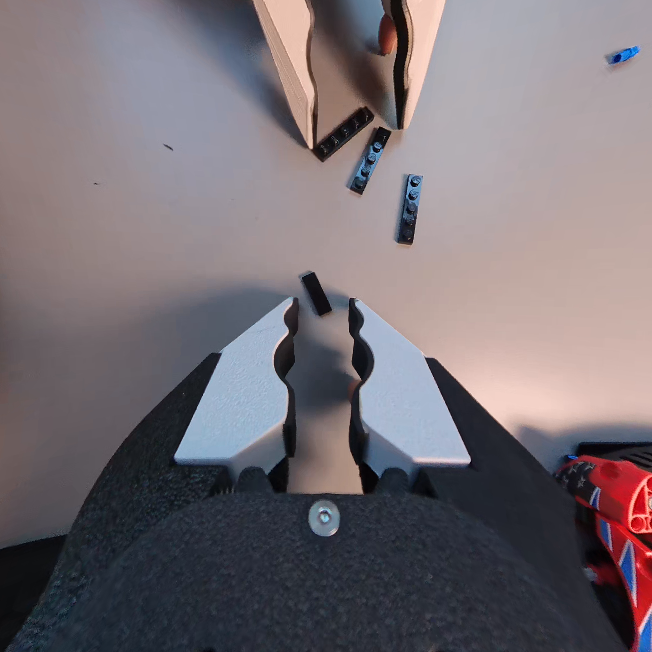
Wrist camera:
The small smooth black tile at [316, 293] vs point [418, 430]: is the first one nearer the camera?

no

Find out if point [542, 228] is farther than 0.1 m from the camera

yes

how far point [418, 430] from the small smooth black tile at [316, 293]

approximately 0.10 m

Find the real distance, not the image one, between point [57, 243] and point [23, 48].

approximately 0.12 m

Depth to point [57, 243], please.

approximately 0.15 m

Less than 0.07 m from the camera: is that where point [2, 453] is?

no

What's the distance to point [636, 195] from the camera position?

approximately 0.16 m

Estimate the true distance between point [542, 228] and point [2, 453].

approximately 0.33 m

